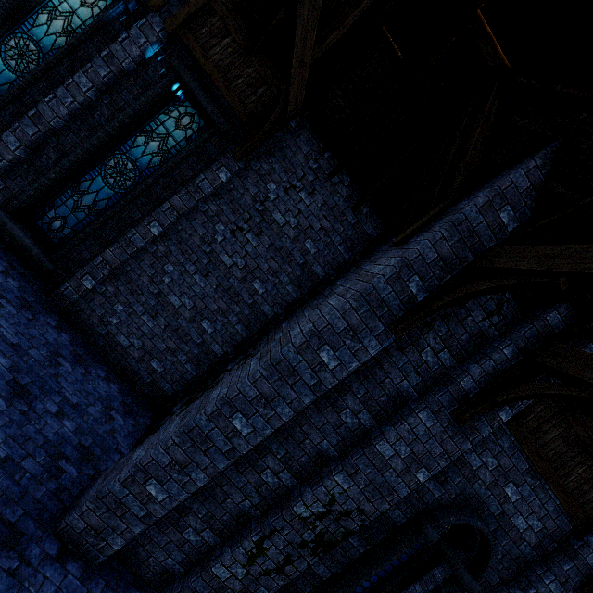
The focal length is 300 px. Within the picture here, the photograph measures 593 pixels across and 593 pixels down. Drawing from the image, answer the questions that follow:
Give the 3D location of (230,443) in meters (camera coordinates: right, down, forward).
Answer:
(-0.90, 2.00, 4.04)

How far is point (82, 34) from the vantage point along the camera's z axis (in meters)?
6.13

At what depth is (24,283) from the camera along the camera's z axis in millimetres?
6449

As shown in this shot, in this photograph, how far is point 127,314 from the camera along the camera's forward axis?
691cm

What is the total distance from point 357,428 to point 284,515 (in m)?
1.60

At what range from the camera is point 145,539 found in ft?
14.6

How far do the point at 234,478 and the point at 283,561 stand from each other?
1.40 meters

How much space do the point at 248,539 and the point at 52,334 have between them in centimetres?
551

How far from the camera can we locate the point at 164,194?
679 centimetres

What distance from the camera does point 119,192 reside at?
6934 mm

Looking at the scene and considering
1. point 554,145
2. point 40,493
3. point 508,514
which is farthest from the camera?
point 508,514

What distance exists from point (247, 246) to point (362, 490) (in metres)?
5.20

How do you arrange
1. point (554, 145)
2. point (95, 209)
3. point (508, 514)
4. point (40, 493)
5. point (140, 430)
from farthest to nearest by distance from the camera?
point (95, 209)
point (140, 430)
point (508, 514)
point (40, 493)
point (554, 145)

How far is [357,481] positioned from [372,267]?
123 inches

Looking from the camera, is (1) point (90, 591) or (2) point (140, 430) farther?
(2) point (140, 430)

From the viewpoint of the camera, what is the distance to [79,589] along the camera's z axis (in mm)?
3865

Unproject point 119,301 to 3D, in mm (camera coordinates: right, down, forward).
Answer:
(-4103, 118, 6855)

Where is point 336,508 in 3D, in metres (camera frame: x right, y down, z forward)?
(0.58, 3.07, 4.30)

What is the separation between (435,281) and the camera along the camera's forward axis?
3928 millimetres

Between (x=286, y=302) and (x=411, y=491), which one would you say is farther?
(x=286, y=302)

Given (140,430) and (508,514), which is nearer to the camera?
(508,514)

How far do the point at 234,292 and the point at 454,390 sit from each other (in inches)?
192

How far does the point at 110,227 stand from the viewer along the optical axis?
22.3ft
